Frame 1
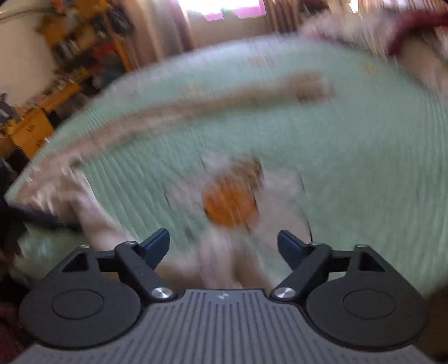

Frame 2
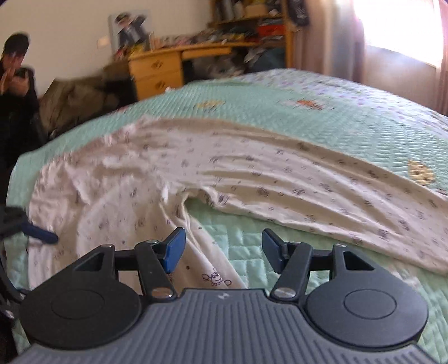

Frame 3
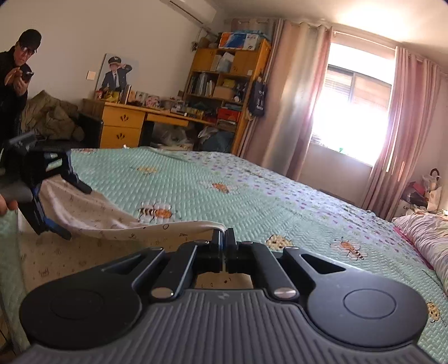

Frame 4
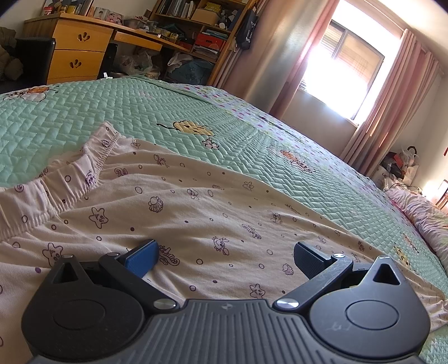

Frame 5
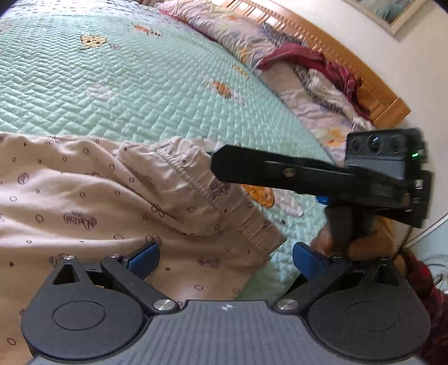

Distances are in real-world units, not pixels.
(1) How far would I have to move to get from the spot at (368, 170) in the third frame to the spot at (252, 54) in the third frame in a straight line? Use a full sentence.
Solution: The spot at (252, 54) in the third frame lies at a distance from the spot at (368, 170) in the third frame of about 196.6 centimetres.
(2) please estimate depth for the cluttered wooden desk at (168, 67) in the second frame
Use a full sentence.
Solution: The cluttered wooden desk at (168, 67) in the second frame has a depth from the camera of 133.6 centimetres.
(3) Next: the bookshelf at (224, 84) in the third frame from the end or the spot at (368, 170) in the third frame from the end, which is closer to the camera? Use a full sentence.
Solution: For the bookshelf at (224, 84) in the third frame from the end versus the spot at (368, 170) in the third frame from the end, closer to the camera is the spot at (368, 170) in the third frame from the end.
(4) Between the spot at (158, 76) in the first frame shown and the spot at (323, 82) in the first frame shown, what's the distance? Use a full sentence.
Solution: The vector from the spot at (158, 76) in the first frame shown to the spot at (323, 82) in the first frame shown has a length of 95.3 centimetres.
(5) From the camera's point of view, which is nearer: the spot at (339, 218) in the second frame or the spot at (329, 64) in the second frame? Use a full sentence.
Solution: Looking at the spot at (339, 218) in the second frame and the spot at (329, 64) in the second frame, what sits nearer the lens is the spot at (339, 218) in the second frame.
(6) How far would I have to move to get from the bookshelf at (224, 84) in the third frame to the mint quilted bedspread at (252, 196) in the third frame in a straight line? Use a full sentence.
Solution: A straight line from the bookshelf at (224, 84) in the third frame to the mint quilted bedspread at (252, 196) in the third frame would be 209.3 centimetres long.
